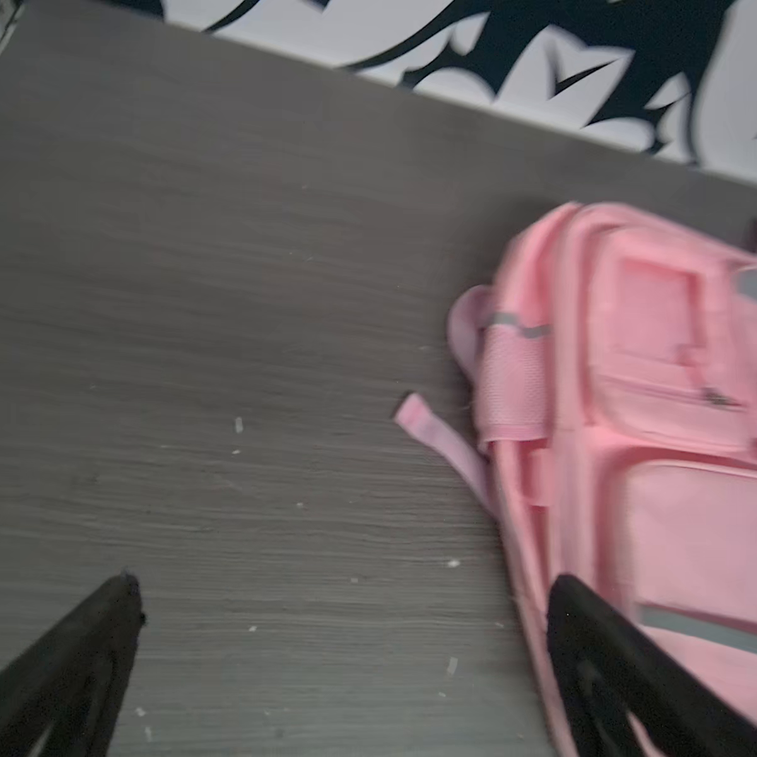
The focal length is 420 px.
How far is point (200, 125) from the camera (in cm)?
39.8
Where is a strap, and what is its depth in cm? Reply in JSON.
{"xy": [417, 419], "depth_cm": 33.1}
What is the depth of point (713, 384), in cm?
29.8
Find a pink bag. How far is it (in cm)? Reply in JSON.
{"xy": [703, 469], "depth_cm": 27.6}
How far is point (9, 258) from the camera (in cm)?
31.1
